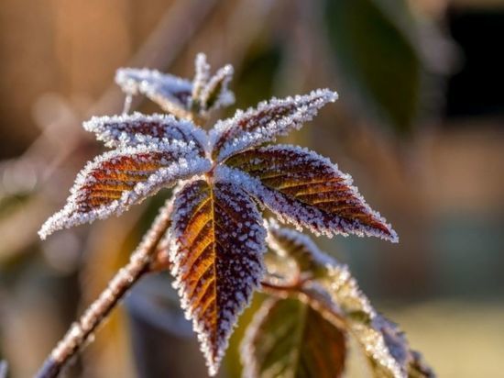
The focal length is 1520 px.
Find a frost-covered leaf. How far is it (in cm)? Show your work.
Location: (307, 191)
Edges: (232, 156), (397, 239)
Size in pixels = √((397 - 232)² + (239 - 156)²) = 185 px
True size ≈ 4.8 cm
Distance from the camera = focal length × true size / size in pixels = 1520 × 4.8 / 185 = 39.4 cm
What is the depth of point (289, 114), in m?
0.400
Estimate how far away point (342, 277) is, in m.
0.462
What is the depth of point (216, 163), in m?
0.407
